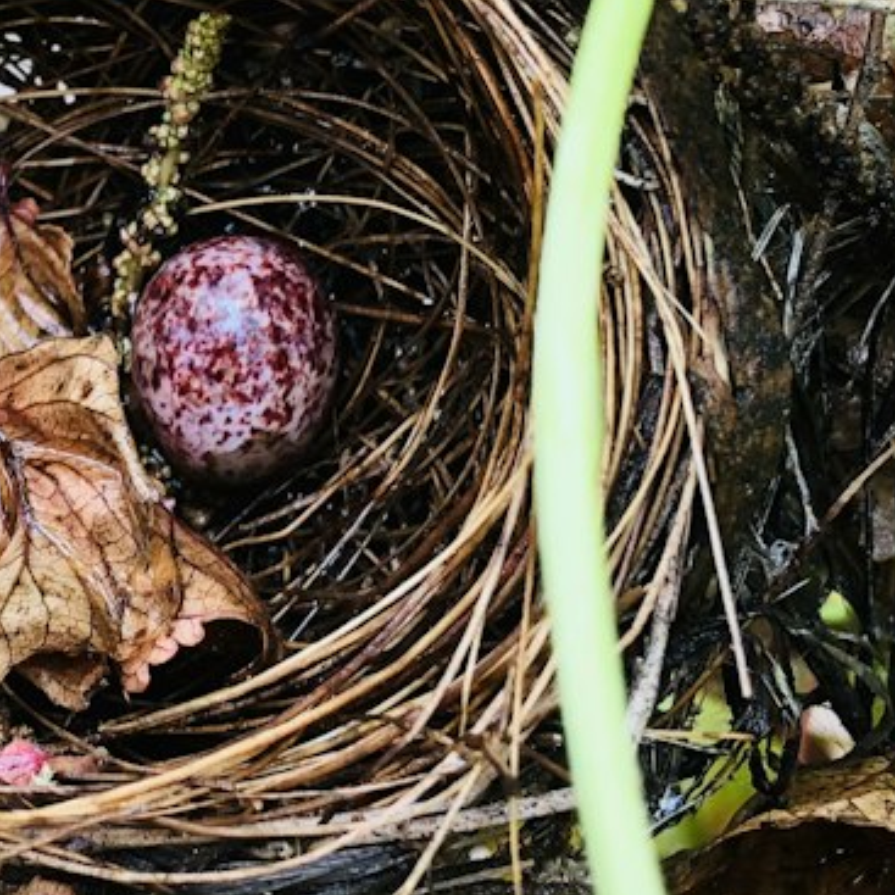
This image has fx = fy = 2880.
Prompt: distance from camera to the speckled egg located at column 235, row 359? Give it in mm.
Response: The camera sees the speckled egg located at column 235, row 359 at a depth of 237 mm.

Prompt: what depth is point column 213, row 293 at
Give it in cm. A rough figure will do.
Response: Point column 213, row 293 has a depth from the camera of 24 cm.

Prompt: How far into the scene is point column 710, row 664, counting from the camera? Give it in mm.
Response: Measured from the camera, point column 710, row 664 is 190 mm away.

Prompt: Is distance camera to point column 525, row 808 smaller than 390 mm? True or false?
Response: true

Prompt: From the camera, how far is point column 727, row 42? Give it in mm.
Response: Along the camera's viewing axis, point column 727, row 42 is 191 mm out.

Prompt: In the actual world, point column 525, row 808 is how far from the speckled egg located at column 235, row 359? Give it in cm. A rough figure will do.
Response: The distance separating point column 525, row 808 and the speckled egg located at column 235, row 359 is roughly 6 cm.

